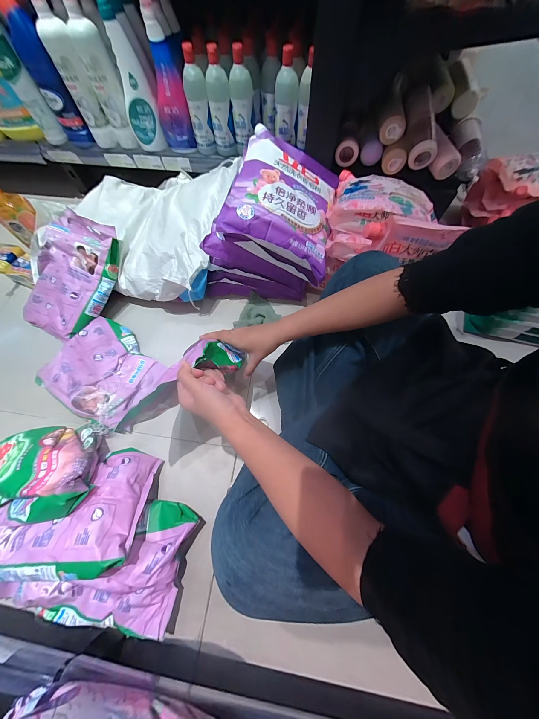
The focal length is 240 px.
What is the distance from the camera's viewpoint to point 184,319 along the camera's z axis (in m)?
0.707

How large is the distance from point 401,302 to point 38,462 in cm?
71.0

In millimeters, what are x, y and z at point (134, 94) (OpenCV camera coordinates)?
(-374, -732, 657)

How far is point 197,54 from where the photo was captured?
2.075 ft

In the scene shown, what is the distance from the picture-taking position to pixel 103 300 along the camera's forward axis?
66.4 cm

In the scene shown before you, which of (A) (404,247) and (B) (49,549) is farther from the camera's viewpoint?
(A) (404,247)

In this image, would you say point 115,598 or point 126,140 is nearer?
point 115,598

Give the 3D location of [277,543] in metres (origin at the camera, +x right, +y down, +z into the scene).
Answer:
(0.009, 0.209, 0.270)

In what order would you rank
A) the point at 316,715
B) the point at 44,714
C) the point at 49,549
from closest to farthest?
the point at 44,714 < the point at 316,715 < the point at 49,549

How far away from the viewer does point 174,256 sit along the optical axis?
613mm

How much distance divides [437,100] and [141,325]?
105.2 centimetres

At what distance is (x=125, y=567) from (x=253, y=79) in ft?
3.730

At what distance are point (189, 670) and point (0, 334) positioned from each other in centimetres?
137.2

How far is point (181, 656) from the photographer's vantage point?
38.2 cm

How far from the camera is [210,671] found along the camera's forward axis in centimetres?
36.1

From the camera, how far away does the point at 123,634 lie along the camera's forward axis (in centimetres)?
40.6

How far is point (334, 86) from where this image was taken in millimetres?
594

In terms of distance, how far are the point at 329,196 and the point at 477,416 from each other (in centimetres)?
62.2

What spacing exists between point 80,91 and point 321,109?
2.206 feet

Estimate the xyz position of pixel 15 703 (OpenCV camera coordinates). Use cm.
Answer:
(-28.9, 39.1, 27.0)

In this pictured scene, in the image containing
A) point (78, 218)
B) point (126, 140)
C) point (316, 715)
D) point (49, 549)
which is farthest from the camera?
point (126, 140)

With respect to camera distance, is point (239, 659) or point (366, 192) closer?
point (239, 659)

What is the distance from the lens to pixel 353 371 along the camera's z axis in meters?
0.458
